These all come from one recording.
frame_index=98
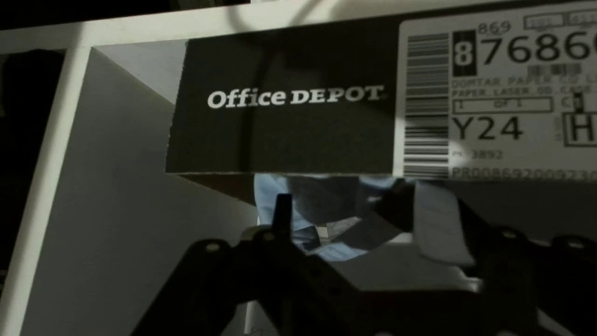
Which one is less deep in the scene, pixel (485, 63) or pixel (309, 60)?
Pixel (485, 63).
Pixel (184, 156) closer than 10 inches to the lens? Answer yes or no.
Yes.
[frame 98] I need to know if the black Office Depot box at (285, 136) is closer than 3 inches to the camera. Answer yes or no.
No.
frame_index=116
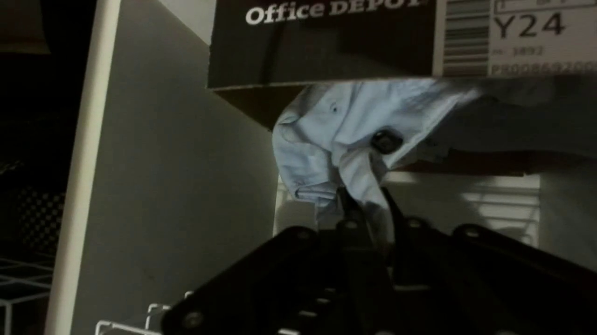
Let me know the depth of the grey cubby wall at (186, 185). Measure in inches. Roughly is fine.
About 11 inches.
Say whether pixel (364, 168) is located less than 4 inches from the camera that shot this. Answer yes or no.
No.
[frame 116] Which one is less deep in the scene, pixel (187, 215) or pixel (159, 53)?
Pixel (159, 53).
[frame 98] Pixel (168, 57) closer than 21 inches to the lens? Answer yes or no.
Yes.
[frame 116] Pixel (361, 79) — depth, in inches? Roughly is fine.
About 6 inches.
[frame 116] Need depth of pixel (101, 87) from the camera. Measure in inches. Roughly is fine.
About 8 inches.
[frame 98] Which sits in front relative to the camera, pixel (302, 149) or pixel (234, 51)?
Pixel (302, 149).
